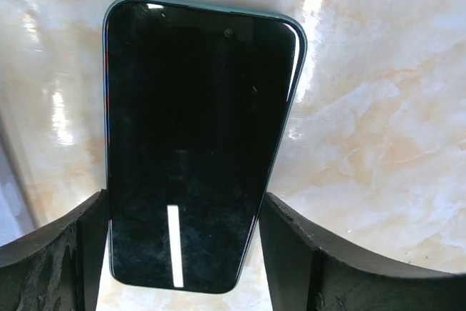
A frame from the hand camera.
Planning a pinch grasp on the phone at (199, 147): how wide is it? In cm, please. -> 7.1 cm
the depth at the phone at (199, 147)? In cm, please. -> 12.7 cm
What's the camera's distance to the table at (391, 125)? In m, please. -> 0.133 m
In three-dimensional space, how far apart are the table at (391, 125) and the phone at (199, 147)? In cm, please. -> 8.5 cm
